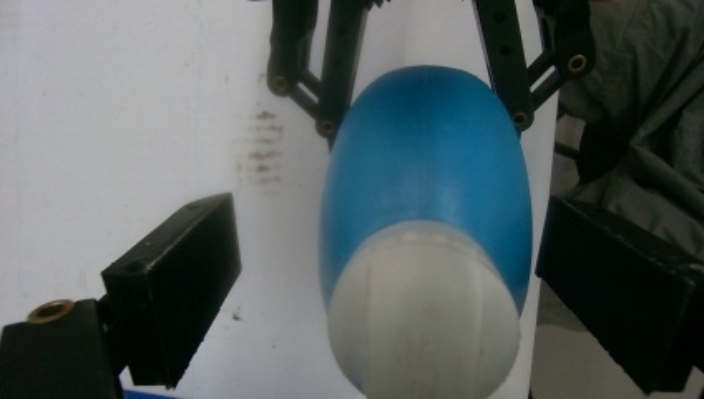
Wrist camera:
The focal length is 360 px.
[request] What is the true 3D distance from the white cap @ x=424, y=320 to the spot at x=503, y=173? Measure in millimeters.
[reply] ~40 mm.
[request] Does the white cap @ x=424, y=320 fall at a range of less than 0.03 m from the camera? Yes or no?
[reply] No.
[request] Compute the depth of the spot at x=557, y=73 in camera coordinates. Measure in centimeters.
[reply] ~11.6 cm.
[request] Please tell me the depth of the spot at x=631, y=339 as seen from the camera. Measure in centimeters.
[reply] ~6.8 cm.
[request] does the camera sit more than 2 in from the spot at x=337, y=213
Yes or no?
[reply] Yes.
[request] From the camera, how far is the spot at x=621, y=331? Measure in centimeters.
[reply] ~7.1 cm.
